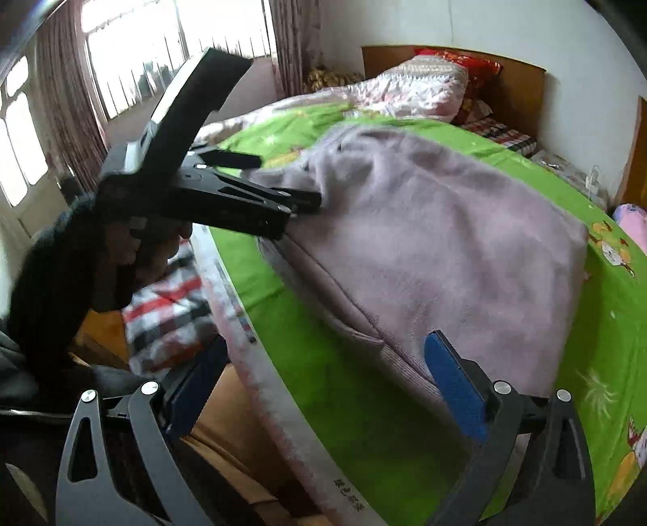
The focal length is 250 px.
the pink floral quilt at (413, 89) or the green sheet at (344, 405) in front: The green sheet
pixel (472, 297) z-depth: 12cm
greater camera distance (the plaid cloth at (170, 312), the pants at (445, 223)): The plaid cloth
